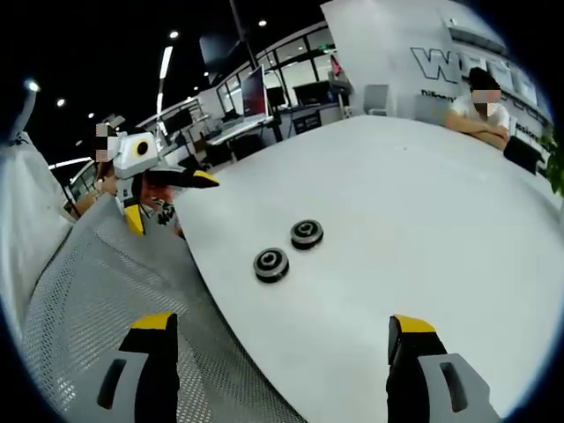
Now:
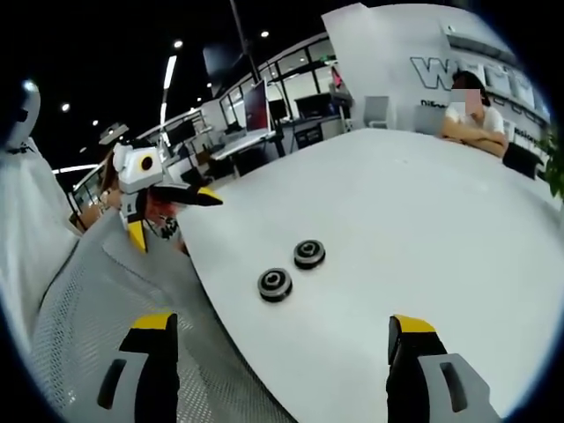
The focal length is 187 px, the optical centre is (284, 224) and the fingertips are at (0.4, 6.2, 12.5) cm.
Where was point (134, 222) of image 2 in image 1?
[130, 206]
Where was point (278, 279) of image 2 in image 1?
[274, 259]
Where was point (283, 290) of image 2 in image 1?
[279, 270]
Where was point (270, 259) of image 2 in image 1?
[266, 240]
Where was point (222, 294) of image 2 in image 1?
[218, 278]
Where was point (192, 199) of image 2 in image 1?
[188, 182]
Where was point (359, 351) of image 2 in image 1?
[358, 337]
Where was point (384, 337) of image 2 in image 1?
[384, 336]
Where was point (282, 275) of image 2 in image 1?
[278, 255]
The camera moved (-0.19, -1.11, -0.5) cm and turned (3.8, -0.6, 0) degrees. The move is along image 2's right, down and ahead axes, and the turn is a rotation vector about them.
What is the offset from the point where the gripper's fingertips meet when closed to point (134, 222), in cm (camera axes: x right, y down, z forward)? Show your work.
In image 1: (130, 206)
Lens distortion: too large to triangulate
Depth: about 21.1 cm
Right of the camera: about -22.1 cm
Down from the camera: about -0.3 cm
From the fingertips = (right, down, depth) - fingertips = (-22.1, -0.3, 21.1) - (0.4, 6.2, 12.5) = (-22.5, -6.5, 8.6) cm
Is that point where the fingertips would close? no
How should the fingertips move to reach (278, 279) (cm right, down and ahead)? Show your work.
In image 1: (274, 259)
Lens distortion: small
With the camera's turn undone = (274, 259) rotated by (-3.8, 0.6, 0) degrees = (276, 272)
Parallax in y = 272 - 279 = -7 px, too small to triangulate
Depth: about 21.5 cm
Right of the camera: about -0.7 cm
Down from the camera: about 6.5 cm
From the fingertips = (right, down, depth) - fingertips = (-0.7, 6.5, 21.5) - (0.4, 6.2, 12.5) = (-1.1, 0.3, 9.0) cm
Is that point where the fingertips would close? no
